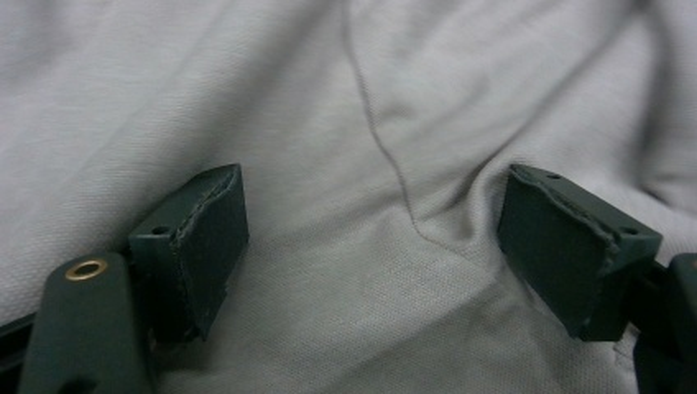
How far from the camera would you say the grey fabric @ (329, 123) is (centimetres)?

12.0

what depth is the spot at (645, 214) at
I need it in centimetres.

10.2

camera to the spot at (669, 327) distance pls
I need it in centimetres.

6.3

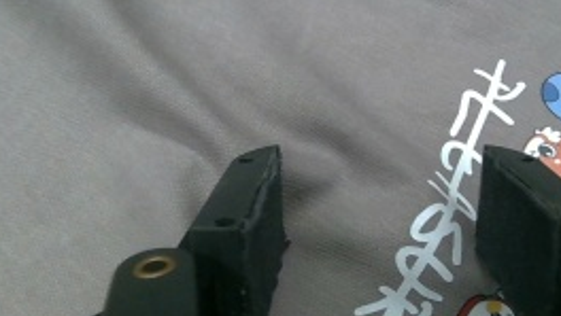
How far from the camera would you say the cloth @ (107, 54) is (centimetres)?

12.8

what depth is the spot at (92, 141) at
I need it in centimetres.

11.6

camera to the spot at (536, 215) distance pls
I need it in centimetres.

7.1

